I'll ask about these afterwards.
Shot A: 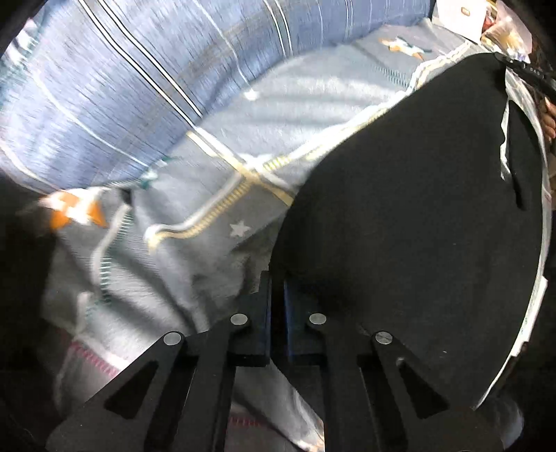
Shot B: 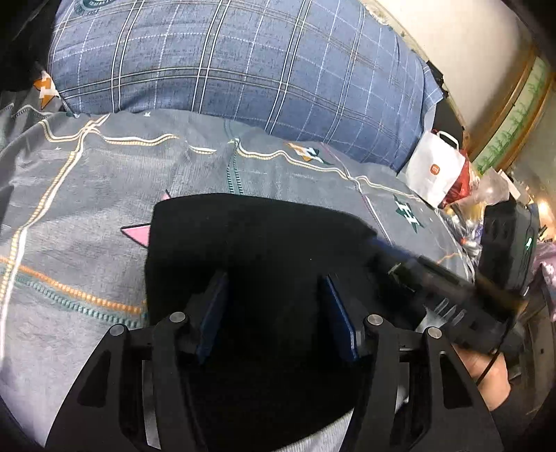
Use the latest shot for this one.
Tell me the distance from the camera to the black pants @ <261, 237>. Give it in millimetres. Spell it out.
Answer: One hundred forty-nine millimetres.
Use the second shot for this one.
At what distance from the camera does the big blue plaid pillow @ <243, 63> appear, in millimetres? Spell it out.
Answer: Three hundred one millimetres.
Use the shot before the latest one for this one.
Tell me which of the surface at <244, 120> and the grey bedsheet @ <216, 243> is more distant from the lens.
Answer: The surface at <244, 120>.
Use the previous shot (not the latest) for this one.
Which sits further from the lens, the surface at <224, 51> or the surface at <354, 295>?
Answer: The surface at <224, 51>.
